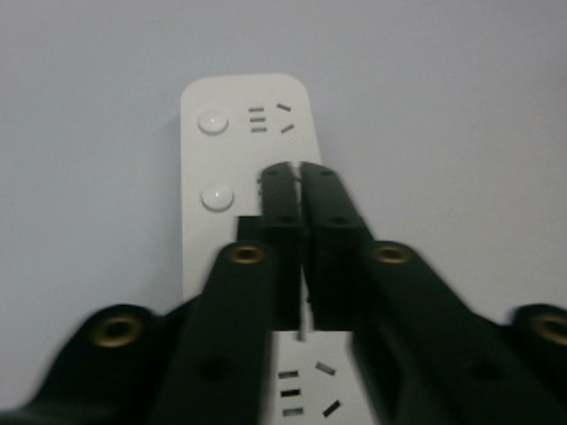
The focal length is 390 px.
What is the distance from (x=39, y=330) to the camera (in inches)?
6.83

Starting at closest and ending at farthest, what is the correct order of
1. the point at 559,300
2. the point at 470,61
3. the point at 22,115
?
the point at 559,300 → the point at 22,115 → the point at 470,61

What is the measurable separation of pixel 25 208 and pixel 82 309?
0.07 meters

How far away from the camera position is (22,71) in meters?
0.24

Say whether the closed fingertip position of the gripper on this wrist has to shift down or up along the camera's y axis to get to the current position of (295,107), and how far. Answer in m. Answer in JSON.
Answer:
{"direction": "up", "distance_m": 0.056}

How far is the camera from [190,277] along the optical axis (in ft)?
0.52

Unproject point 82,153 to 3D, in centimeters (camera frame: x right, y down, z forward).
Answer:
(-11.6, -3.4, 21.6)

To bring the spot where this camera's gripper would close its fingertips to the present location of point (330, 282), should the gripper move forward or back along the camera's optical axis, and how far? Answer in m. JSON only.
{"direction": "back", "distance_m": 0.028}

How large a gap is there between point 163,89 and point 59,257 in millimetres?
119

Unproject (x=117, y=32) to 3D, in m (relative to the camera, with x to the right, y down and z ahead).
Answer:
(-0.114, -0.124, 0.259)

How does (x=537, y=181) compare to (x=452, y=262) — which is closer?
(x=452, y=262)

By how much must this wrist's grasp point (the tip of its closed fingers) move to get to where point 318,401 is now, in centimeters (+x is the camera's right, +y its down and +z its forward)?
(0.7, 6.7, 2.9)

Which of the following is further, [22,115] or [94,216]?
[22,115]

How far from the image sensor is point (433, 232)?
0.682 feet

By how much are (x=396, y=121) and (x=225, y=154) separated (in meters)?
0.12

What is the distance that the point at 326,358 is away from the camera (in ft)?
0.48

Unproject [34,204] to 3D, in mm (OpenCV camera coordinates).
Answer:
(-134, -4, 200)

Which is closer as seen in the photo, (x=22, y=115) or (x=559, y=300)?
(x=559, y=300)

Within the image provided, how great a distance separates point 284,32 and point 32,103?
0.17m

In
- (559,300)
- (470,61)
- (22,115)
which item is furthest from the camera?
(470,61)

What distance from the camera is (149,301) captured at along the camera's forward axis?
0.18m

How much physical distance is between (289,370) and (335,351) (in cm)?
1.9

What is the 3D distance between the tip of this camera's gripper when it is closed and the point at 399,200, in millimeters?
119

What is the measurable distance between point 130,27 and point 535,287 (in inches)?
11.59

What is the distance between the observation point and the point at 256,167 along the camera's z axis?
0.598ft

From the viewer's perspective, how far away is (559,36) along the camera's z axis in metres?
0.28

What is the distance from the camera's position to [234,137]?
18.9 centimetres
